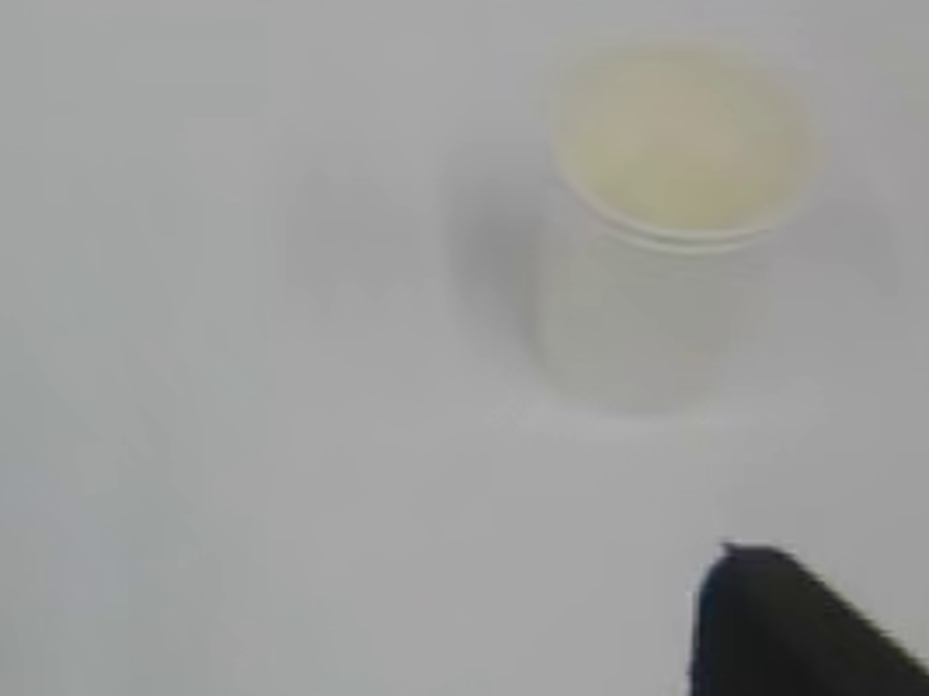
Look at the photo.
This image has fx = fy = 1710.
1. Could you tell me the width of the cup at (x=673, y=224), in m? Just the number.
0.054
